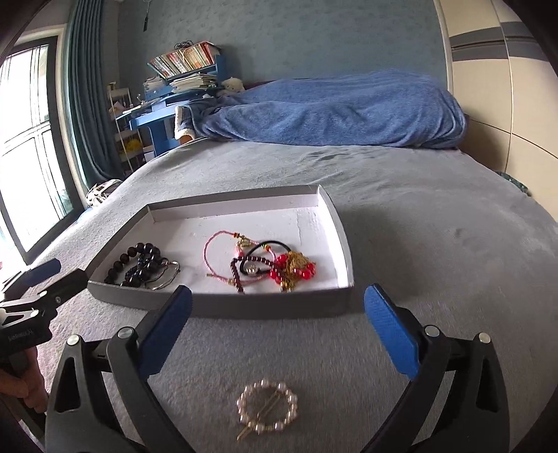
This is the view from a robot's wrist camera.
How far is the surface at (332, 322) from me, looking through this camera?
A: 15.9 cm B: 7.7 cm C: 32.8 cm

A

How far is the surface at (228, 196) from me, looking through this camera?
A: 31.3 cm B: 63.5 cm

A

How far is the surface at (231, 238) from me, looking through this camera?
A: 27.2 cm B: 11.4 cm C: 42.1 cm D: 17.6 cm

A

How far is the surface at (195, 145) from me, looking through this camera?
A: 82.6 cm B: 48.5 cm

A

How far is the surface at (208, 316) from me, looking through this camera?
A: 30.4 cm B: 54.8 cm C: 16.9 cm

C

